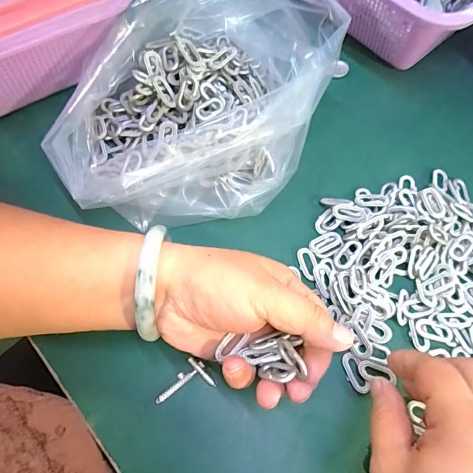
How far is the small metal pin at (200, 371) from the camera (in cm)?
25.3
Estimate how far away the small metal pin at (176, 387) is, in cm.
24.8
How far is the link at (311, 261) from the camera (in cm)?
29.0
